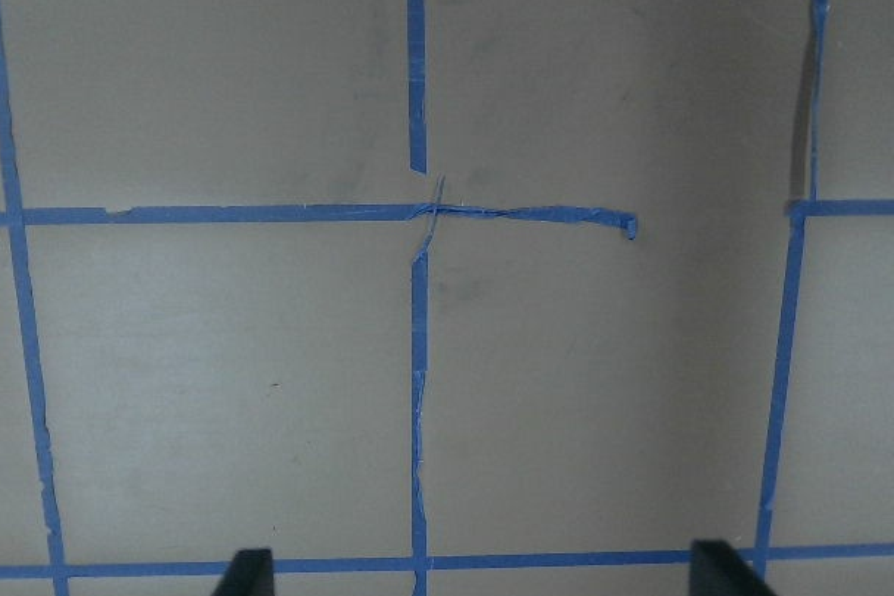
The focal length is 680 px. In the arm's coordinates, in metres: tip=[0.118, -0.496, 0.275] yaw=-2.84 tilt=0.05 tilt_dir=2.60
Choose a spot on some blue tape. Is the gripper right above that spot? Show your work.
Blue tape: pixel (421, 149)
Where the gripper would land: (433, 342)
Error right in the image ≈ -0.004 m
Error up in the image ≈ 0.119 m
Image right, in the arm's axes = (cos(yaw), sin(yaw)) = (cos(-2.84), sin(-2.84)) = (-0.955, -0.297)
Image up, in the arm's axes = (-sin(yaw), cos(yaw)) = (0.297, -0.955)
Move = error right × image right + error up × image up = -0.004 × (-0.955, -0.297) + 0.119 × (0.297, -0.955) = (0.039, -0.112) m
Goal = tip + move = (0.118, -0.496) + (0.039, -0.112) = (0.157, -0.608) m
Length of the move = √(0.039² + (-0.112)²) = 0.119 m
Lined up (within 0.02 m)? 0.119 ≥ 0.02, so no
